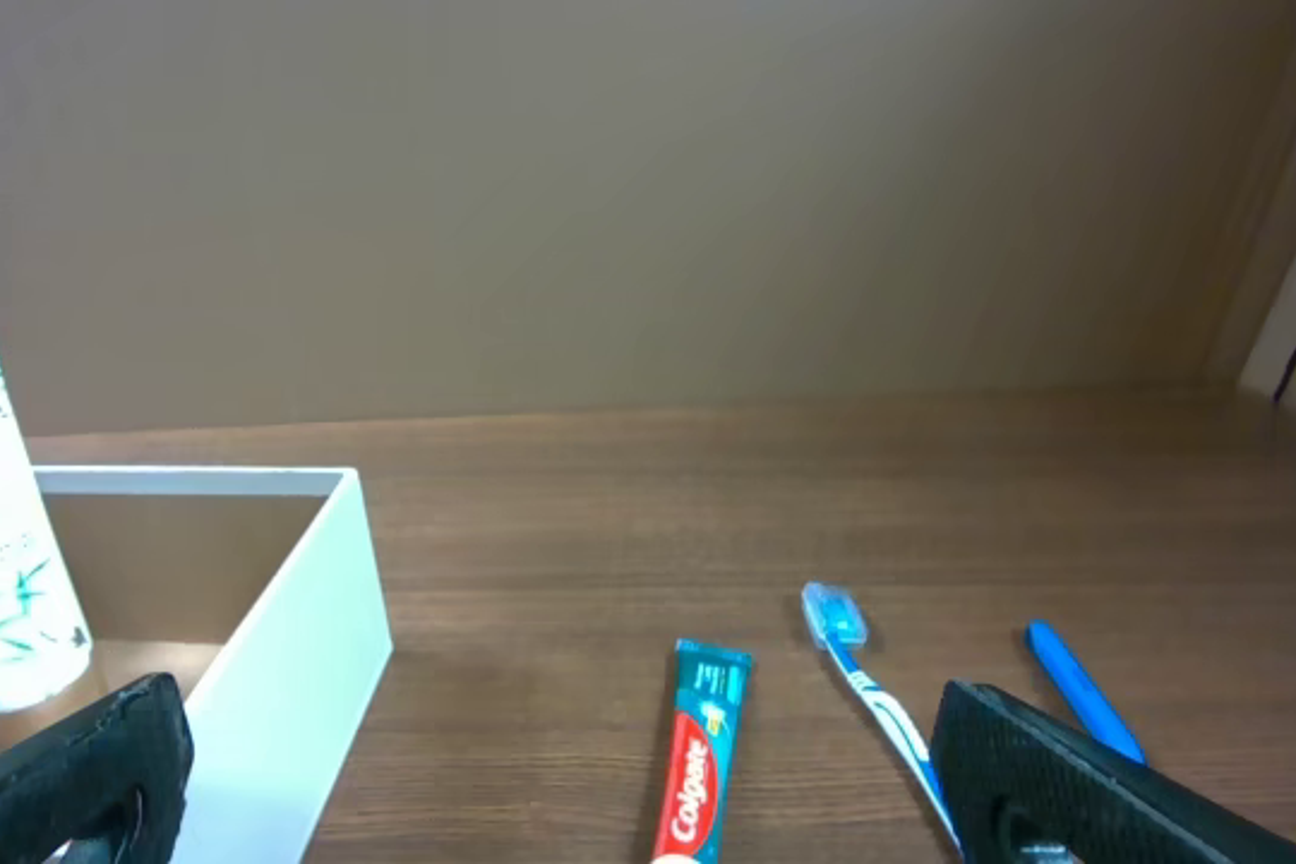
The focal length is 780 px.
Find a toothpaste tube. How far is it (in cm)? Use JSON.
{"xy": [714, 668], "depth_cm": 34.8}
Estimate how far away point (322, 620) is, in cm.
29.6
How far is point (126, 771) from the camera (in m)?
0.08
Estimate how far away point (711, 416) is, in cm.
61.2
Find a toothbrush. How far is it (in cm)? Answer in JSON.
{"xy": [836, 622], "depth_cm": 37.3}
